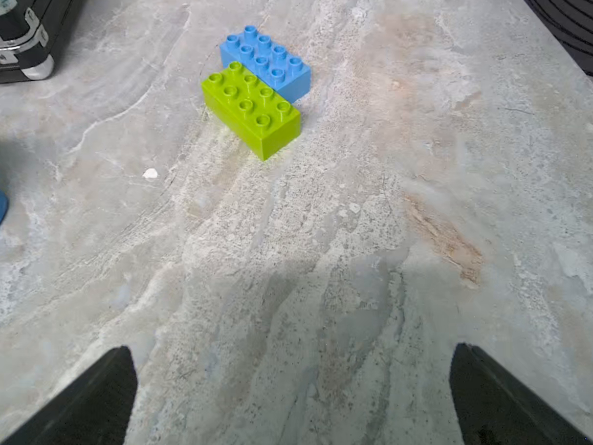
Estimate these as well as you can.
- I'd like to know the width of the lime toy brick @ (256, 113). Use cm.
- The lime toy brick @ (256, 113): about 3.7 cm.
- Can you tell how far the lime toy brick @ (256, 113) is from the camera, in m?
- Maybe 0.213 m.
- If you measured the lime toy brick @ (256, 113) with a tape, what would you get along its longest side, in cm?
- 6.7 cm.
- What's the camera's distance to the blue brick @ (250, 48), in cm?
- 24.5 cm.
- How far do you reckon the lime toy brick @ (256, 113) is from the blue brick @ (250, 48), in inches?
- Approximately 2.4 in.
